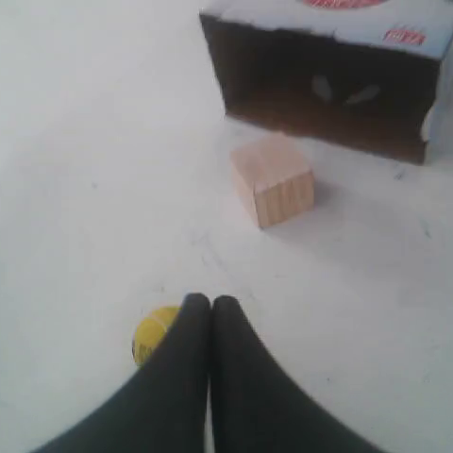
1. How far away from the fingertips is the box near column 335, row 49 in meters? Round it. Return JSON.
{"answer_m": 0.37}
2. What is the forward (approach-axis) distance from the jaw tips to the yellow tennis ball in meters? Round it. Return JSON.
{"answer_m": 0.20}
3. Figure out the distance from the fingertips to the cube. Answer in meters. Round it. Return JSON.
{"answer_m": 0.31}
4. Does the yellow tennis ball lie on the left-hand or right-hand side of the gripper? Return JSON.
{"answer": "left"}
